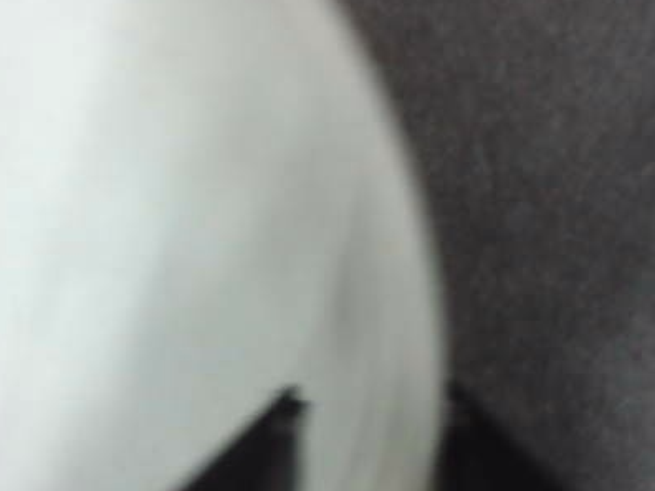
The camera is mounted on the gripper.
> Range to the spot at 554,215?
The camera is 5.4 inches from the spot at 554,215.
> Let me check the distance from the spot at 181,357 to the spot at 518,86.
Approximately 3.3 inches.
> Where in the image can you see a white plate? (Use "missing" if it's out of view.)
71,195
